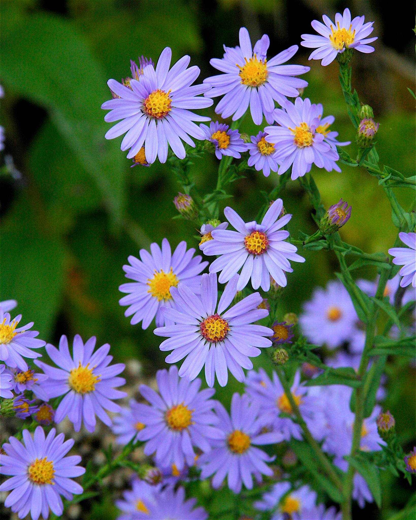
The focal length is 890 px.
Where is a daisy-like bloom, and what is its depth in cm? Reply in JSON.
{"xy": [214, 330], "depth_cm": 21.1}
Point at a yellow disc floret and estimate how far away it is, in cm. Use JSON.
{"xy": [162, 284], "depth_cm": 23.0}
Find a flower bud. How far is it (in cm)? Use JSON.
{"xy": [335, 218], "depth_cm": 21.4}
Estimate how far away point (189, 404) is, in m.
0.25
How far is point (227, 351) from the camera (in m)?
0.21
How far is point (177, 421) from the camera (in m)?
0.25
